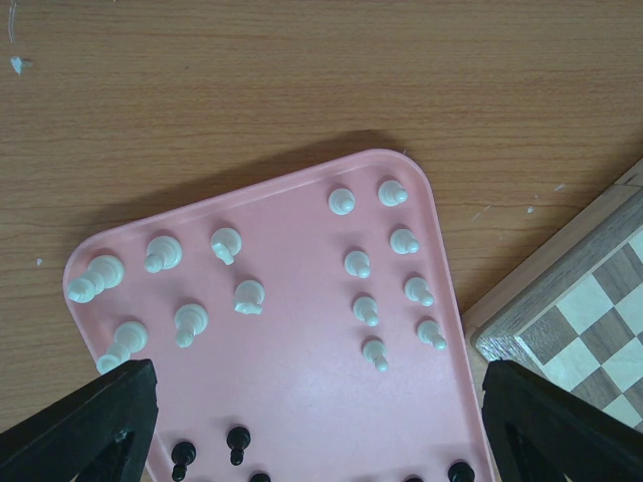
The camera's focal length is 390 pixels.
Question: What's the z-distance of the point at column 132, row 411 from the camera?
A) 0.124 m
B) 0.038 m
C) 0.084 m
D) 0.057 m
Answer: C

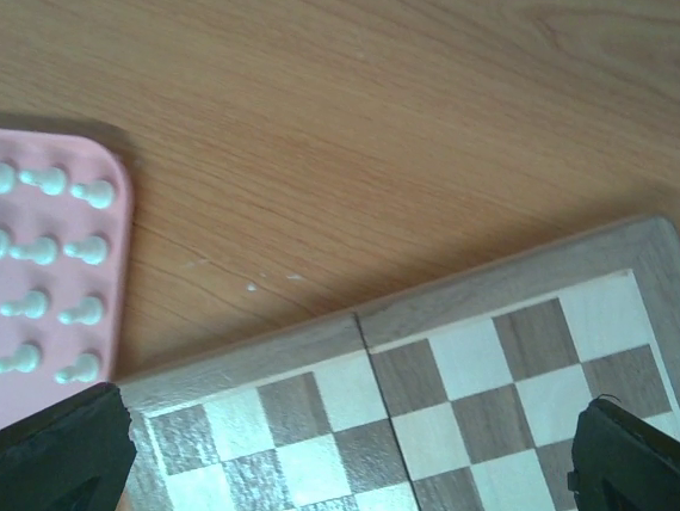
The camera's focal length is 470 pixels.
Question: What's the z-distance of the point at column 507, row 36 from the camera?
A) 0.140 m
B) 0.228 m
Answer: B

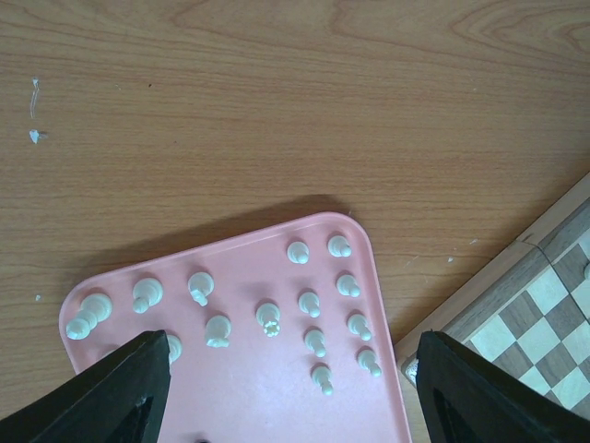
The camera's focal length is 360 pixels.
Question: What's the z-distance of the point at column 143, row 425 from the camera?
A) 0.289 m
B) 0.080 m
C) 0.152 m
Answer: B

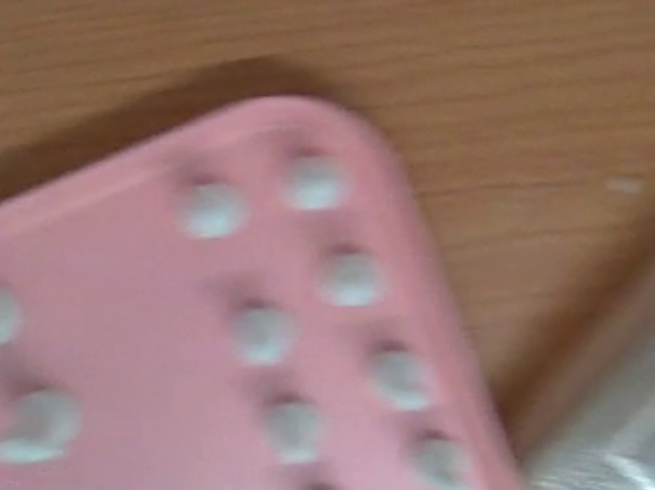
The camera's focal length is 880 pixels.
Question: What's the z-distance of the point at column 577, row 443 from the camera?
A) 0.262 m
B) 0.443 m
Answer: A

